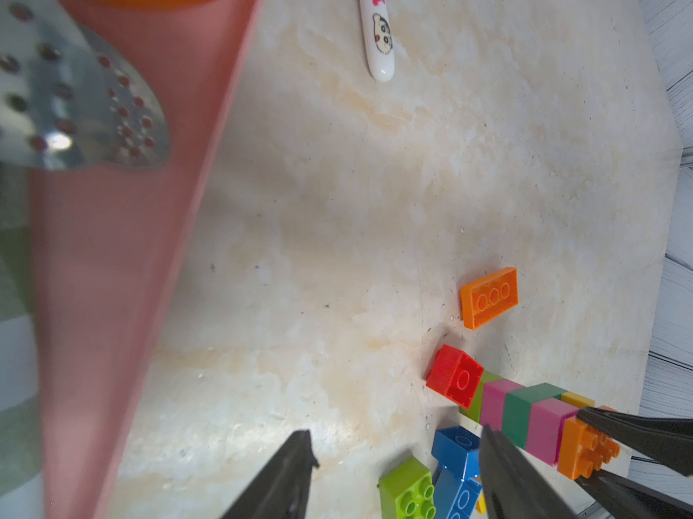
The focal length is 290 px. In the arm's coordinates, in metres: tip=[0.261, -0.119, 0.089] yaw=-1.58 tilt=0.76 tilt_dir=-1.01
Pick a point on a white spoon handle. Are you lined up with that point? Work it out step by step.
White spoon handle: at (380, 62)
Going straight down, the gripper lands at: (298, 366)
Offset right in the image ≈ 0.046 m
Offset up in the image ≈ 0.152 m
Image right, in the arm's axes = (cos(yaw), sin(yaw)) = (cos(-1.58), sin(-1.58)) = (-0.009, -1.000)
Image up, in the arm's axes = (-sin(yaw), cos(yaw)) = (1.000, -0.009)
Move = offset right × image right + offset up × image up = 0.046 × (-0.009, -1.000) + 0.152 × (1.000, -0.009) = (0.152, -0.047) m
New position = tip + move = (0.261, -0.119) + (0.152, -0.047) = (0.413, -0.166) m
Distance to move = √(0.152² + (-0.047)²) = 0.159 m
Lined up (within 0.02 m)? 0.159 ≥ 0.02, so no
